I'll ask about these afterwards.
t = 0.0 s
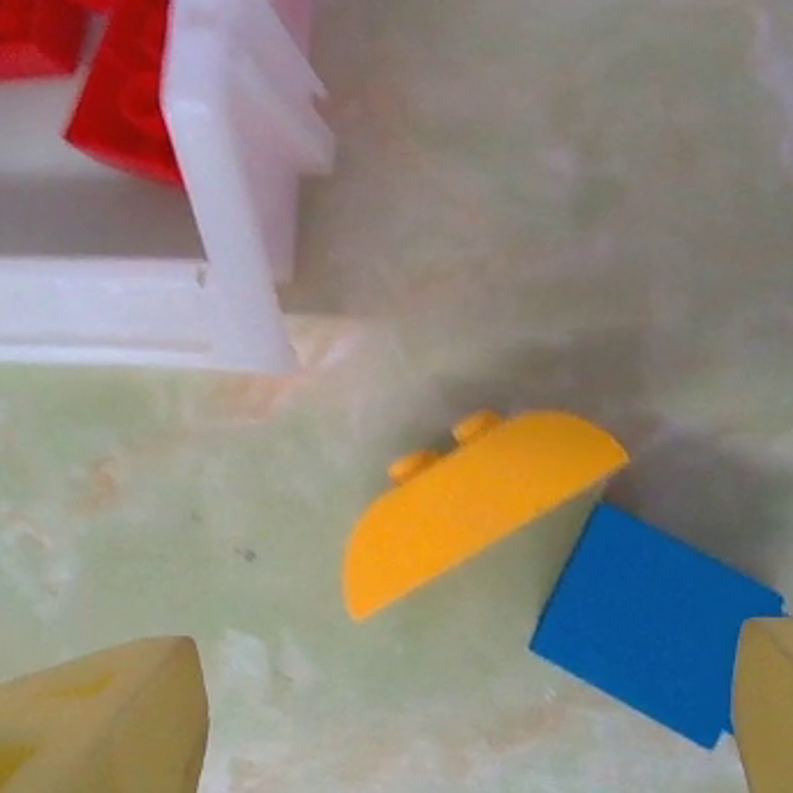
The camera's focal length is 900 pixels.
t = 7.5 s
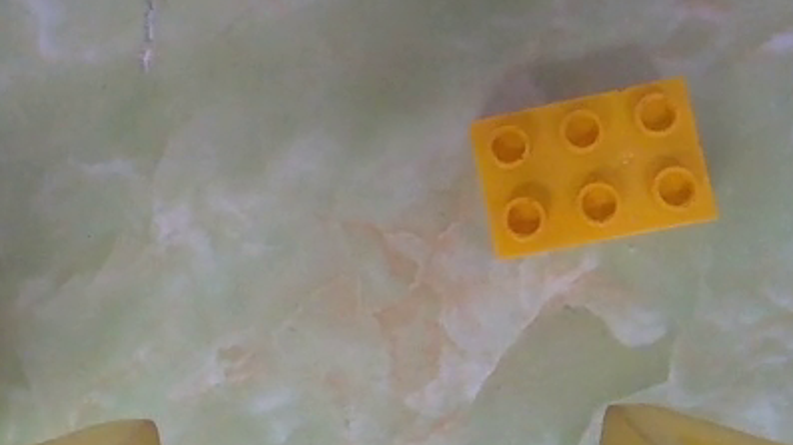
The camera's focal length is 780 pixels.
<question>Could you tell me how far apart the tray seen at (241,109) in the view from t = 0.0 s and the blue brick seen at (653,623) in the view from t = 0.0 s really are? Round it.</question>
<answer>5 inches</answer>
